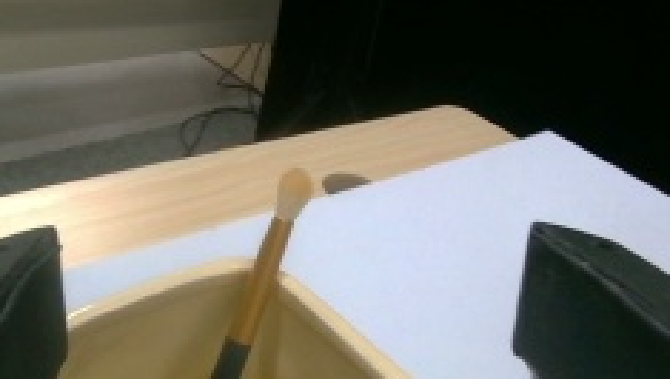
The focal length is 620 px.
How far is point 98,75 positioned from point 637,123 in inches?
52.98

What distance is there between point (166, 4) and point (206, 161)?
1.233 m

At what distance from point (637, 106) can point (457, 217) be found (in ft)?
2.705

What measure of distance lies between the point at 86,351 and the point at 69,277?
0.552 ft

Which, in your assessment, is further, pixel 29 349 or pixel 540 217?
pixel 540 217

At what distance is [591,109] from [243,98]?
1.183m

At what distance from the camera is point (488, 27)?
130.9cm

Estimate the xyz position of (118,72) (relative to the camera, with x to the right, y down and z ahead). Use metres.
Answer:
(-0.646, -0.351, 1.784)

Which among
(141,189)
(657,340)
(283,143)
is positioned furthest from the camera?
(283,143)

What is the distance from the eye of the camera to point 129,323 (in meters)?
0.146

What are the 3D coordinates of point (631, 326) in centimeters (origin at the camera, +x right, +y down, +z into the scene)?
(3.5, 1.7, 8.0)

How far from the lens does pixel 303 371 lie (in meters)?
0.170

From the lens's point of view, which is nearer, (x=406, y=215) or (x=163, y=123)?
(x=406, y=215)

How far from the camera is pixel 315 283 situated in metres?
0.342

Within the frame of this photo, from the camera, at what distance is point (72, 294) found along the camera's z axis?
28.2cm

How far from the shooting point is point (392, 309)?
0.343 meters

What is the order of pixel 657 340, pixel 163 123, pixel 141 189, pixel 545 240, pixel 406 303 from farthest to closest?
pixel 163 123
pixel 141 189
pixel 406 303
pixel 545 240
pixel 657 340

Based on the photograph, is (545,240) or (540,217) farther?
(540,217)

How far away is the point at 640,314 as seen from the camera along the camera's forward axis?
0.079 meters

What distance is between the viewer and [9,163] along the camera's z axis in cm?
145.9

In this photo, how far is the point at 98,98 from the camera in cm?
170.7

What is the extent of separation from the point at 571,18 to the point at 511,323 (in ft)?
3.149

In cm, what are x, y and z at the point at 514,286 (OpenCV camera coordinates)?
(10.7, 6.0, 39.5)
